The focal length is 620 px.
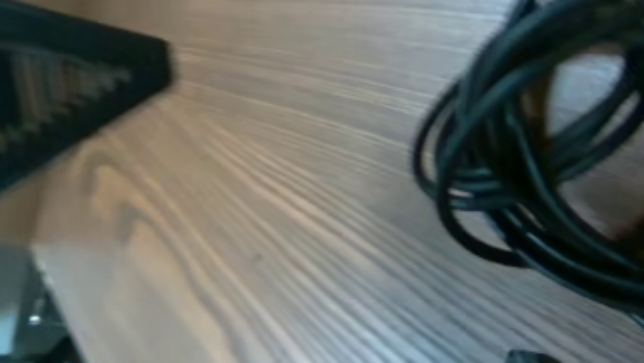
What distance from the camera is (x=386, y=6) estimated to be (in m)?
0.333

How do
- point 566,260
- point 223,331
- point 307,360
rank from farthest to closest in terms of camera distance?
1. point 223,331
2. point 307,360
3. point 566,260

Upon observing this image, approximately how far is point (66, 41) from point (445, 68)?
7.30 inches

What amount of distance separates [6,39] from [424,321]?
21.6 centimetres

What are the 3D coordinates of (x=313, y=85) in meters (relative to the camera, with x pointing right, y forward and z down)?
(-0.006, 0.373, -0.057)

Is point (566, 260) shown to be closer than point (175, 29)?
Yes

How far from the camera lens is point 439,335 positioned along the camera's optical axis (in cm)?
28.9

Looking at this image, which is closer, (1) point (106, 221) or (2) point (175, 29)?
(2) point (175, 29)

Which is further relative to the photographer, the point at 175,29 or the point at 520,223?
the point at 175,29

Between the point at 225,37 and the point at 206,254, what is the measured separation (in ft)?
0.533

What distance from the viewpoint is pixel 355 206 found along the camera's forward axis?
336mm

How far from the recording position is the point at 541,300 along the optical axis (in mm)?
254

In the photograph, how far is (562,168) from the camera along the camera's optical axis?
9.03 inches

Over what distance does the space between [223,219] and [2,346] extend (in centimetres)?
230.2

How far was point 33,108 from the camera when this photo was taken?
164mm

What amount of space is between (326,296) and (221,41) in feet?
0.721

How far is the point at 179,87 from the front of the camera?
51.4cm

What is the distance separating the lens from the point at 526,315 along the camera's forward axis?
258mm

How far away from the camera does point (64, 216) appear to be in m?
0.734

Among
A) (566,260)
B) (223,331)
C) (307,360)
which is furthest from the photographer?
(223,331)

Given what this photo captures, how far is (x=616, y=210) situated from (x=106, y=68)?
0.591ft

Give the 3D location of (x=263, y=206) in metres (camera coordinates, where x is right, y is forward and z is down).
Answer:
(-0.039, 0.400, 0.016)

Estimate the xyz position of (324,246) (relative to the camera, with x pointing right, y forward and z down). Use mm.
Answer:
(0, 352, 36)
